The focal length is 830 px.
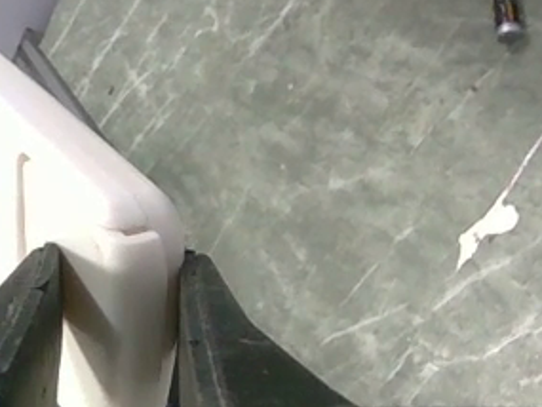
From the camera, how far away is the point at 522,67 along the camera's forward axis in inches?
13.59

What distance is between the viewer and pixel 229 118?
49.0 cm

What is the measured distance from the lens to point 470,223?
1.146 feet

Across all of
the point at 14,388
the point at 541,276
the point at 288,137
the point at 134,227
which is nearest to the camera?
the point at 14,388

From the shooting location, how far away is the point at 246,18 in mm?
495

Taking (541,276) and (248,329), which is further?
(541,276)

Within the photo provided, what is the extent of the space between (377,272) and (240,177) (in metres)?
0.118

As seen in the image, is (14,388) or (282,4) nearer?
(14,388)

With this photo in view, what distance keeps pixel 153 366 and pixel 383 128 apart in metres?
0.275

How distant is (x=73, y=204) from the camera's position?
13.5 centimetres

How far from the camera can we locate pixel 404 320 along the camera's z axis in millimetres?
366

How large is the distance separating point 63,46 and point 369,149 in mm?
389

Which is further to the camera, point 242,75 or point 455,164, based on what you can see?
point 242,75

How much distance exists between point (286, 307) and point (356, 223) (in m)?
0.060

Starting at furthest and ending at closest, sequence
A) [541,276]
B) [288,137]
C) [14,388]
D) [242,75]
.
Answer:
1. [242,75]
2. [288,137]
3. [541,276]
4. [14,388]

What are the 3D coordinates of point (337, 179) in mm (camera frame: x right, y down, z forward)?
(31, -12, 411)

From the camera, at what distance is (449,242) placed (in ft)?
1.165

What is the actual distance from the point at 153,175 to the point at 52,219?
404 mm

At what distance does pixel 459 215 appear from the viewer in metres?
0.354

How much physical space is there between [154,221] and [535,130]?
238 millimetres

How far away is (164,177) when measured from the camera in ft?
1.747

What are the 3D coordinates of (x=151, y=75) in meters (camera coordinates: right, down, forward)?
(-0.085, -0.090, 0.569)

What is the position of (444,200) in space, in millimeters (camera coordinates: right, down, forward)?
(71, -2, 361)
